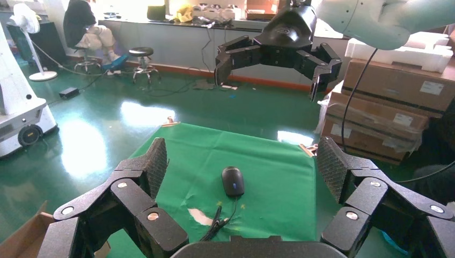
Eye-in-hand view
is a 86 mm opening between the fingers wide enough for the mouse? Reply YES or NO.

YES

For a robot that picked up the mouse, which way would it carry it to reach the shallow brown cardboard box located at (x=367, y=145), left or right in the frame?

right

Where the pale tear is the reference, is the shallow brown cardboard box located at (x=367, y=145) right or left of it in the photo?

right

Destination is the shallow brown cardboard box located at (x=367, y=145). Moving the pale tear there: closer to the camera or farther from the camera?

farther

